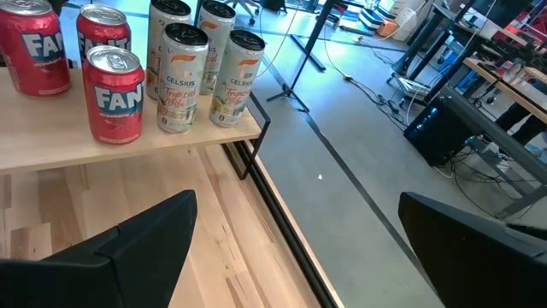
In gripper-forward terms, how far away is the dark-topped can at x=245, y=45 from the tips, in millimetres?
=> Roughly 325 mm.
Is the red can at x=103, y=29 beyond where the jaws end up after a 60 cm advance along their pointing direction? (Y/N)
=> N
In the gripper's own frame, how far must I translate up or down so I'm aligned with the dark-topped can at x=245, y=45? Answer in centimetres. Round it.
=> It's 6 cm up.
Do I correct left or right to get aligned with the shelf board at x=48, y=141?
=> Left, no doubt.
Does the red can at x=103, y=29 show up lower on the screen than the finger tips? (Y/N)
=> N.
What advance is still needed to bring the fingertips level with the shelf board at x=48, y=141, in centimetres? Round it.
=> About 24 cm along the axis.
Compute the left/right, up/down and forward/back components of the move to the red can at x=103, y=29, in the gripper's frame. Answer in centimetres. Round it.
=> The fingertips will meet the red can at x=103, y=29 after a gripper-frame move of 24 cm to the left, 8 cm up and 30 cm forward.
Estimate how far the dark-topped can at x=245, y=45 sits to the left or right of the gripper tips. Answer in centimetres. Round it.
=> From here, 6 cm to the left.
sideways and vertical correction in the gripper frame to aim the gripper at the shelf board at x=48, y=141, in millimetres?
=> Move the gripper 308 mm to the left and 53 mm down.
